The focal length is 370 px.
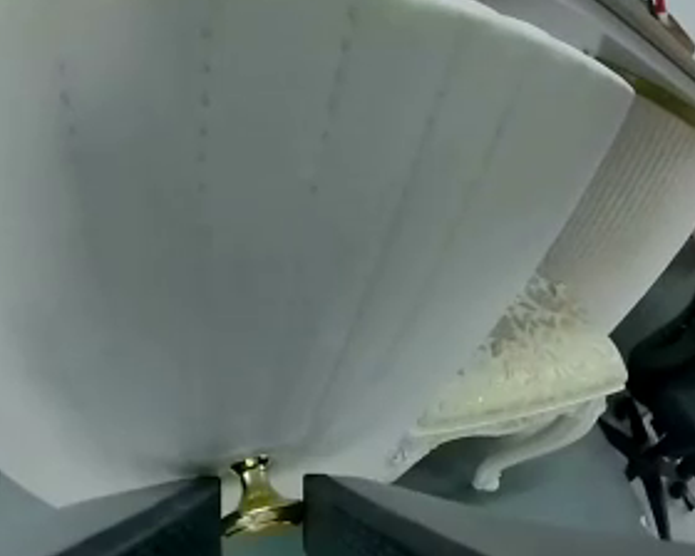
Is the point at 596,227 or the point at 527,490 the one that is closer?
the point at 596,227

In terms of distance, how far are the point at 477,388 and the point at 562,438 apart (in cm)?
31.2

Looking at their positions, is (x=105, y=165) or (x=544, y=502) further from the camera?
(x=544, y=502)

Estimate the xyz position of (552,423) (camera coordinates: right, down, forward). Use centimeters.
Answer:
(33.4, 22.4, 56.3)

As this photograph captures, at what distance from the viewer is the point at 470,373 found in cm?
38.0

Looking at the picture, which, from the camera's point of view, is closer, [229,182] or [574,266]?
[229,182]

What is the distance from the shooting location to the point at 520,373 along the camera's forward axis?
399 mm

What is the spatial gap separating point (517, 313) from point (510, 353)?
3.02 inches

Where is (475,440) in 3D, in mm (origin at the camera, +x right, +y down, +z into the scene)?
(302, 363, 820)

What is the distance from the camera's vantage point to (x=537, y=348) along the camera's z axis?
435 millimetres

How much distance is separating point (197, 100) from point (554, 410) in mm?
507

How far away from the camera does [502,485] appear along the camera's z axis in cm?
75.2

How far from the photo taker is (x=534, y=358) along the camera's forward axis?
42.1 centimetres

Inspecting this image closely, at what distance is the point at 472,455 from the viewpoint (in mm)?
792

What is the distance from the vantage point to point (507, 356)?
41.2 cm

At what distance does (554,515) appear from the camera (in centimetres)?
72.9

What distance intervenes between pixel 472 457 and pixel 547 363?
474mm

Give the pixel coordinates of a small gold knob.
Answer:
(254, 497)
